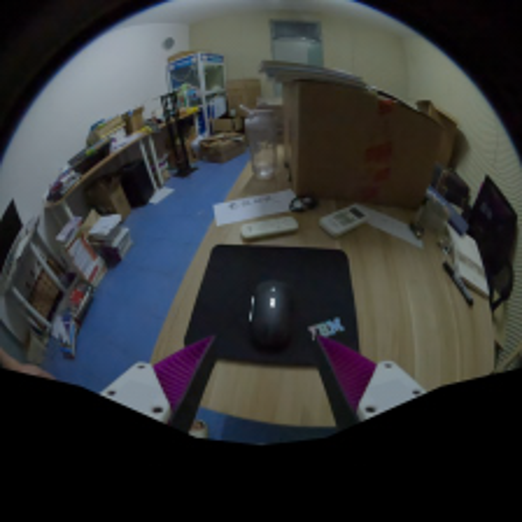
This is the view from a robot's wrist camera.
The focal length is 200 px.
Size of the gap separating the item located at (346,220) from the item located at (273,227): 5.0 cm
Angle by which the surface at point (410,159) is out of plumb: 2 degrees
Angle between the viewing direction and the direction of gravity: 40 degrees
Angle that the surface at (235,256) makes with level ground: 2 degrees
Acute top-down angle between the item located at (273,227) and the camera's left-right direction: 13 degrees
